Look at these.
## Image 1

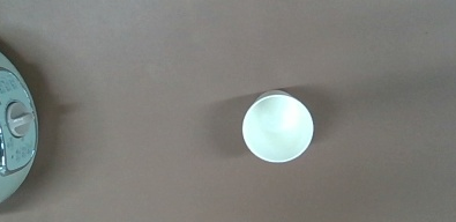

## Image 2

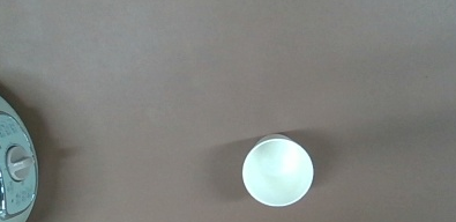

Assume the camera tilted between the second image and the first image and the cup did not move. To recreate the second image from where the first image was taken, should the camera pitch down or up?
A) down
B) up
B
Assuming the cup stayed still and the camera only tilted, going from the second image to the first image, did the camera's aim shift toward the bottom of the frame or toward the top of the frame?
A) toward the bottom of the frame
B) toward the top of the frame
A
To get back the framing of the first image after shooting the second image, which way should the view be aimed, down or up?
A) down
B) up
A
